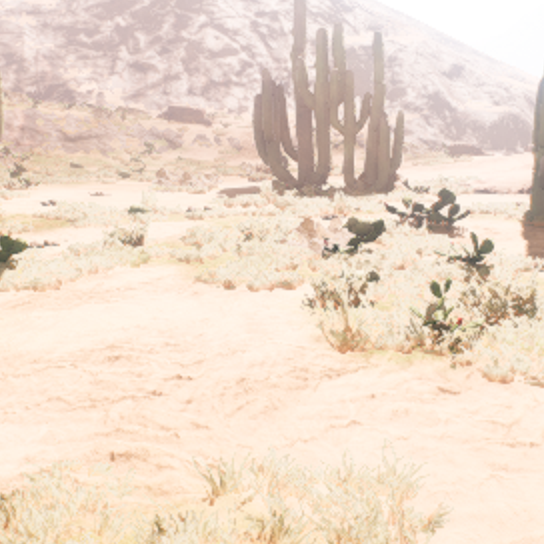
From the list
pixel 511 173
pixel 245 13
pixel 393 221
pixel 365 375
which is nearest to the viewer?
pixel 365 375

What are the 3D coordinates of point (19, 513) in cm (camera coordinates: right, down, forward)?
(-94, 89, 257)

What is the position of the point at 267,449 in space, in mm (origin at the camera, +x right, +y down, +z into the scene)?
(-8, 800, 3021)

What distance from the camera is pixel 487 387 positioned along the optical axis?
373 centimetres

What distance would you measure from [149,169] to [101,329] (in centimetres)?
2115

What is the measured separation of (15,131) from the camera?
2612 centimetres

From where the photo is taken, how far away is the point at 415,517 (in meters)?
2.47

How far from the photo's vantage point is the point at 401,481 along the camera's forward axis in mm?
2562

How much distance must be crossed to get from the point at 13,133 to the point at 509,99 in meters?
38.5

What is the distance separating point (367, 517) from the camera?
232cm

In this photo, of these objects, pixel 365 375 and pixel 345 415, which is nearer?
pixel 345 415

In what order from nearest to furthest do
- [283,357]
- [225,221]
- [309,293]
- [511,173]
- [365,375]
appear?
[365,375] → [283,357] → [309,293] → [225,221] → [511,173]

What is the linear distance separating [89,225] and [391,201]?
21.1 feet

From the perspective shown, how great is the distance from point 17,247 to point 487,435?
535 cm

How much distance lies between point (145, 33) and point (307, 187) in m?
39.5

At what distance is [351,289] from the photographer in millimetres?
5415

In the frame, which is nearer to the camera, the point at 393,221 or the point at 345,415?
the point at 345,415

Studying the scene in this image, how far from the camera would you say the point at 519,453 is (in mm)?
2920

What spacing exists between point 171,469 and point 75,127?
2749 centimetres

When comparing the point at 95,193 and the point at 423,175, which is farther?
the point at 423,175

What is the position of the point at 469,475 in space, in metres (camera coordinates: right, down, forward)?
(0.85, 0.85, 2.73)

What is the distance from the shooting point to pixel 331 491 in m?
2.51

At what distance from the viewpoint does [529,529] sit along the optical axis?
2.38 metres
